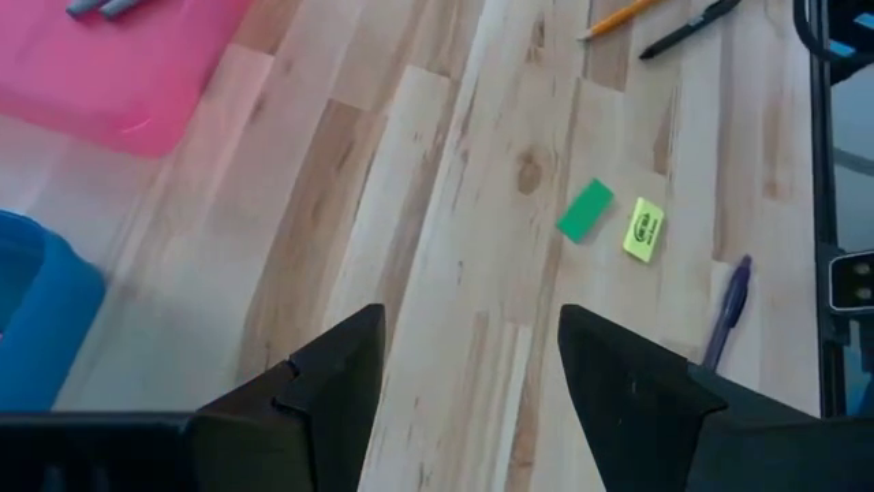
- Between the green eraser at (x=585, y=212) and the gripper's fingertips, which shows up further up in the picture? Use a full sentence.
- The green eraser at (x=585, y=212) is further up in the picture.
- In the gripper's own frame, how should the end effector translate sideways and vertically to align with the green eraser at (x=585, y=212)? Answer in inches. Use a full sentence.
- It's 3.8 inches right and 1.2 inches down in the gripper's frame.
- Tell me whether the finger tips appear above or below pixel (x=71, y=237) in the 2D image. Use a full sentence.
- In the 2D image, the finger tips are below pixel (x=71, y=237).
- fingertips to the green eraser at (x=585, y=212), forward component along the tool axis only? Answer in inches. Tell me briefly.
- Roughly 8.6 inches ahead of the tips.
